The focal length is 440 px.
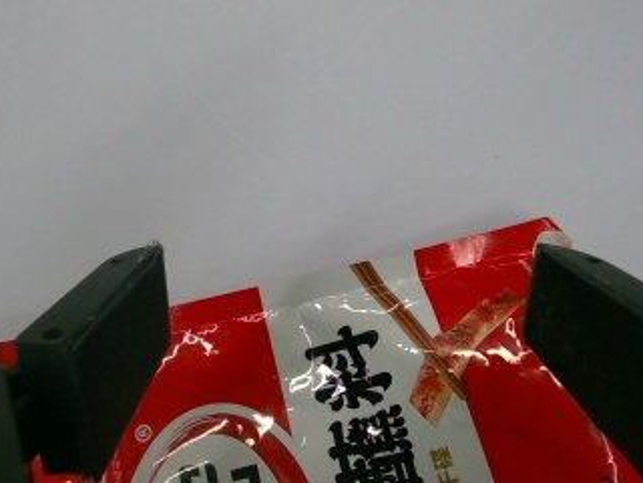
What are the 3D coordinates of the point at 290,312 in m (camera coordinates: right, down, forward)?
(-0.012, 0.026, 0.158)

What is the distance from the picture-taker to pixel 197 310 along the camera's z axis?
0.156 meters

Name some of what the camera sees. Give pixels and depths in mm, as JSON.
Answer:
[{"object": "red-and-white snack packet", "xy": [386, 393], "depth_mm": 146}]

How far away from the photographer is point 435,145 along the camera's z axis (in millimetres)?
194

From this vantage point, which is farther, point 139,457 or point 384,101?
point 384,101

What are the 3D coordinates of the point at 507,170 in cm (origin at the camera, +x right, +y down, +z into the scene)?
(7.9, -3.1, 19.0)

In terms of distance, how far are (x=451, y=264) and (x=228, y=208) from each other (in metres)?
0.092

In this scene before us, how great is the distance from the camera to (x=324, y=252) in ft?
0.575

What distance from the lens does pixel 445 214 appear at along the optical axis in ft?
0.598

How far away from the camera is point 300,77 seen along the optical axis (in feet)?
0.679

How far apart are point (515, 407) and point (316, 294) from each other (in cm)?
7.3

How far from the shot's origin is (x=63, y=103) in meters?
0.200

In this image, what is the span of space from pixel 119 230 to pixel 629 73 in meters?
0.241

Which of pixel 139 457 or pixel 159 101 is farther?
pixel 159 101

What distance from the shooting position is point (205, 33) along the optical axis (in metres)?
0.216

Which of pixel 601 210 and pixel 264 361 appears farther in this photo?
pixel 601 210

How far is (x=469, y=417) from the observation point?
0.138m

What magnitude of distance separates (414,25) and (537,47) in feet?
0.195
